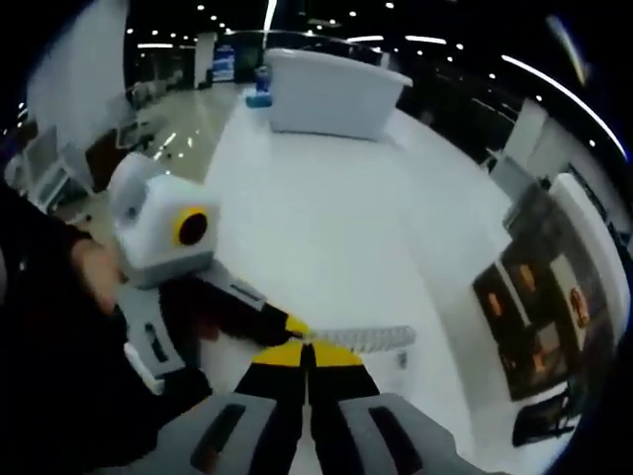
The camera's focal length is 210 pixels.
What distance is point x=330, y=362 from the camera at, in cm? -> 9.0 cm
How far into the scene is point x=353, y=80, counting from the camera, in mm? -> 409 mm
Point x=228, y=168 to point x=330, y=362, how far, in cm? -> 38.8 cm
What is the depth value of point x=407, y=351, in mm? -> 195 mm
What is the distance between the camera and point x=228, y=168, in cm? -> 37.1 cm
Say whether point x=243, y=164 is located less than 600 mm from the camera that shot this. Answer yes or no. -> Yes
